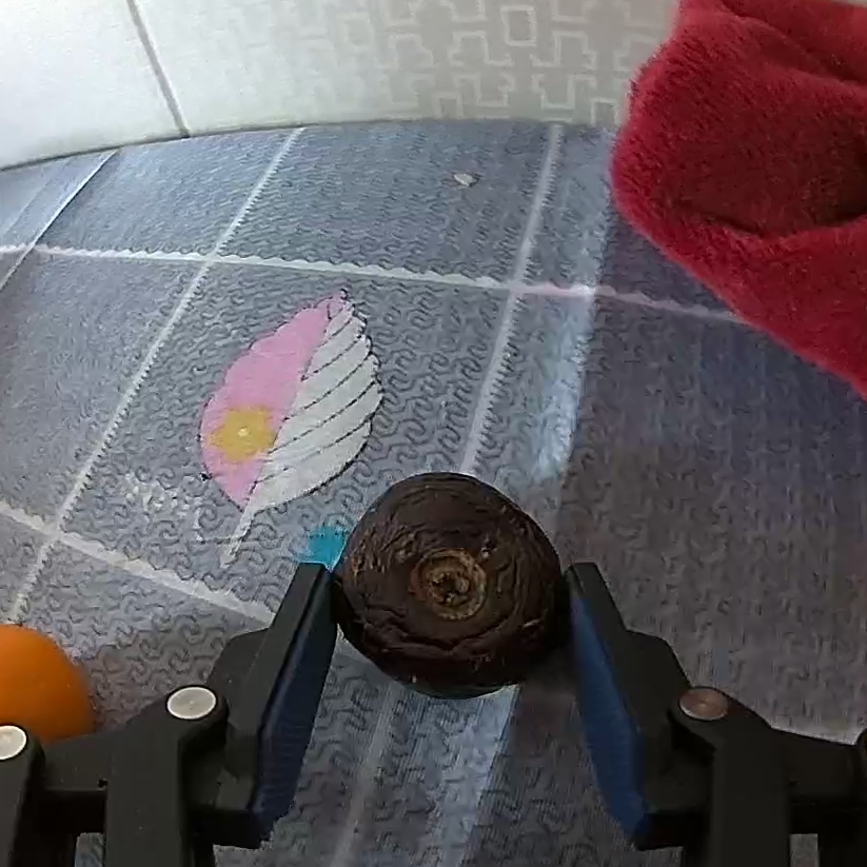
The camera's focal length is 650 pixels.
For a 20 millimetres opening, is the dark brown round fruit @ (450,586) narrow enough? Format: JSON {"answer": false}
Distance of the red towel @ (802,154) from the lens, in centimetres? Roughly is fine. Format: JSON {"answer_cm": 11}
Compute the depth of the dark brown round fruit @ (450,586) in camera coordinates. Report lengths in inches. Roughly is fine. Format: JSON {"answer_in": 4}
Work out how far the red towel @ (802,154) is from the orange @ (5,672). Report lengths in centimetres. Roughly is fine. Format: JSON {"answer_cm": 20}
